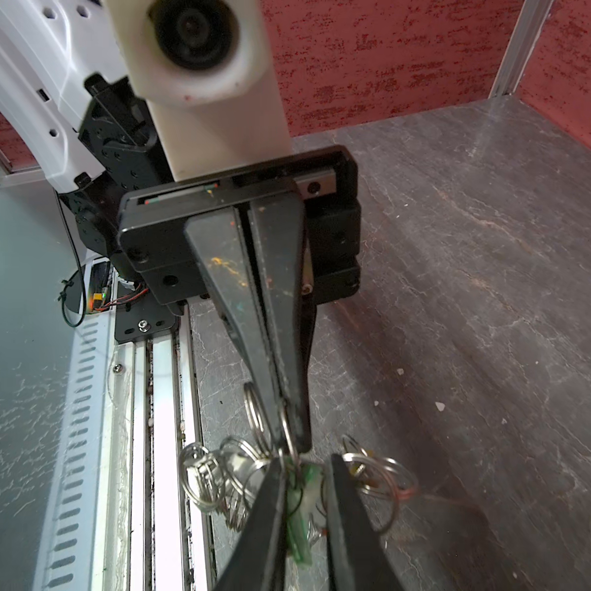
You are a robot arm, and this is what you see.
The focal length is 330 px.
Looking at this frame, how far are the fingertips from the green key near column 298, row 516? Roughly is fine.
13 mm.
